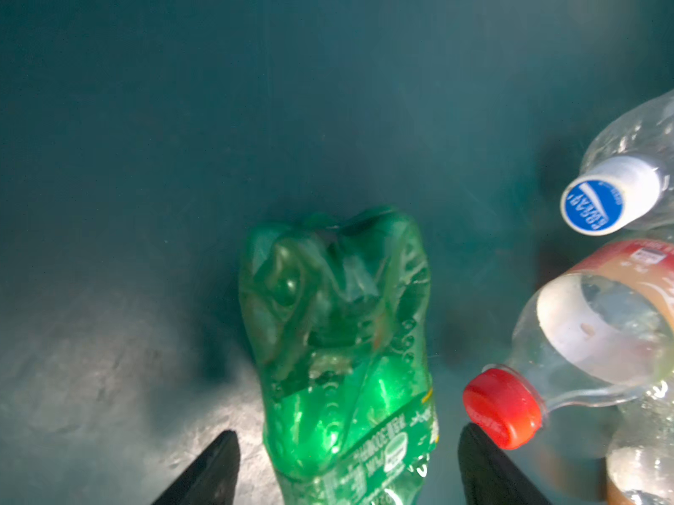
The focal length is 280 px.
> From where this photo was taken, how far away is the spot at (497, 463)? Measure in cm. Answer in a sentence.
The spot at (497, 463) sits 6.8 centimeters from the camera.
> Report the depth difference of the spot at (601, 450) with respect to the spot at (57, 251). Measure in cm. Answer in a sentence.
How much farther the spot at (601, 450) is than the spot at (57, 251) from the camera: 12.6 centimeters.
> Can you tell how far the spot at (172, 406) is from the camera? Measure in cm. Answer in a sentence.
Along the camera's viewing axis, the spot at (172, 406) is 10.7 centimeters out.
> Is the spot at (223, 455) set back farther from the camera than the spot at (92, 445)? Reply YES or NO.
NO
> What is the depth value of the spot at (90, 219)? Measure in cm. Answer in a sentence.
Measured from the camera, the spot at (90, 219) is 9.4 centimeters away.
